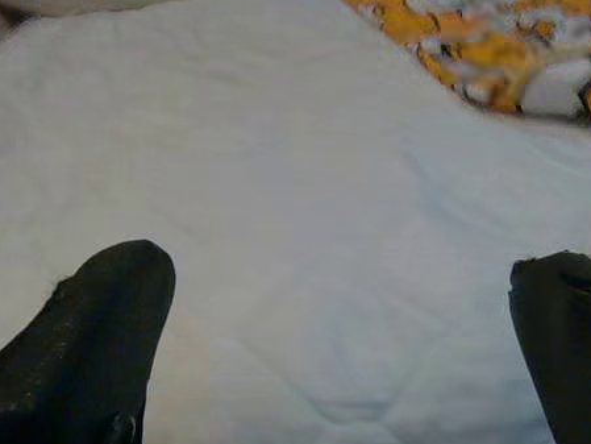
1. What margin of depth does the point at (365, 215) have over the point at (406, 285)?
7.3cm
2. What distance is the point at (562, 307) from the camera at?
8.3cm
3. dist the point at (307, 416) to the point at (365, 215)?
19.5cm
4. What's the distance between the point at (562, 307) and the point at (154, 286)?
6.6cm
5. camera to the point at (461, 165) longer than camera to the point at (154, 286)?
yes
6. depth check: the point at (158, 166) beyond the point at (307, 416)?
yes
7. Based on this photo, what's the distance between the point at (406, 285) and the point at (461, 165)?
17.6cm
